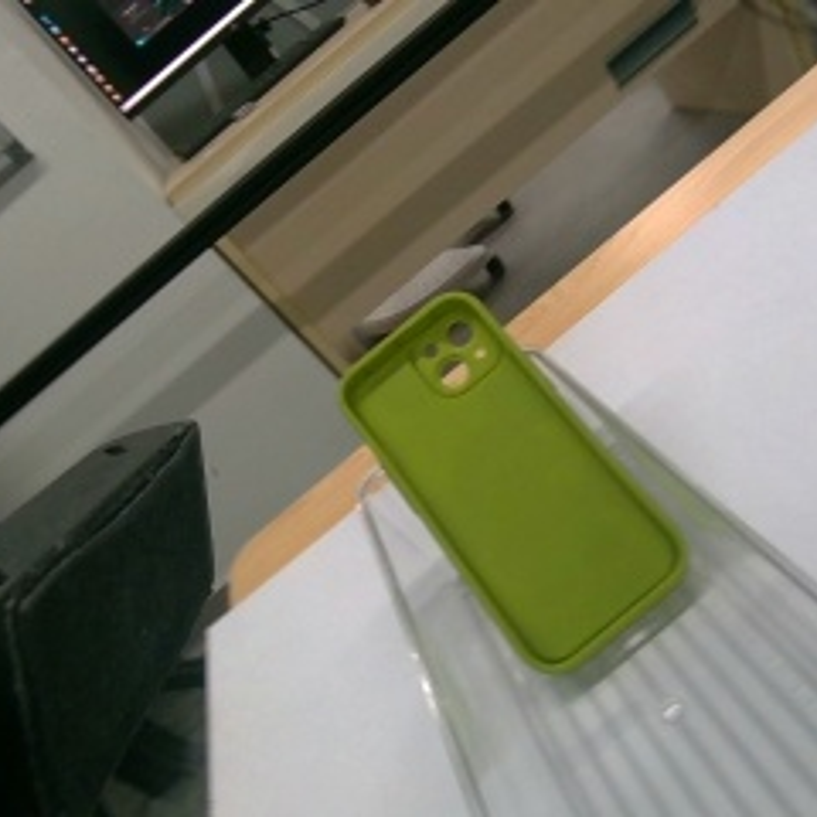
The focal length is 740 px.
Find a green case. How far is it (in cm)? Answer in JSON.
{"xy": [559, 539], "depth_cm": 28.8}
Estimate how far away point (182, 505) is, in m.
0.085
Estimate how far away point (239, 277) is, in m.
1.381
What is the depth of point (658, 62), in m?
1.491
